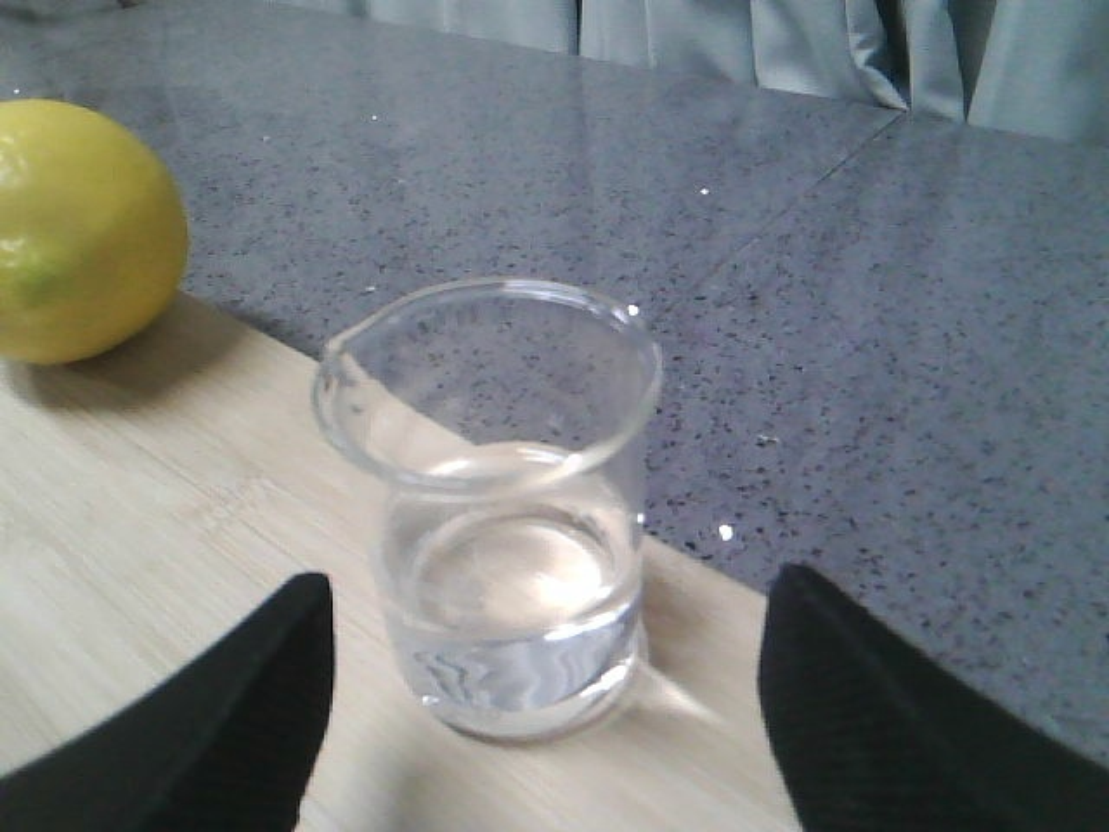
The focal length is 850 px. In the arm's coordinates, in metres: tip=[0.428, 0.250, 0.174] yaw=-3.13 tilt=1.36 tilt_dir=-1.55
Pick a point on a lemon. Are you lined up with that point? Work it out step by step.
Lemon: pixel (94, 229)
Where the gripper would land, going straight down: (565, 627)
Error right in the image ≈ -0.104 m
Error up in the image ≈ 0.107 m
Image right, in the arm's axes = (cos(yaw), sin(yaw)) = (cos(-3.13), sin(-3.13)) = (-1.000, -0.012)
Image up, in the arm's axes = (-sin(yaw), cos(yaw)) = (0.012, -1.000)
Move = error right × image right + error up × image up = -0.104 × (-1.000, -0.012) + 0.107 × (0.012, -1.000) = (0.105, -0.106) m
New position = tip + move = (0.428, 0.250) + (0.105, -0.106) = (0.533, 0.144) m
Length of the move = √(0.105² + (-0.106)²) = 0.149 m
Lined up (within 0.02 m)? 0.149 ≥ 0.02, so no
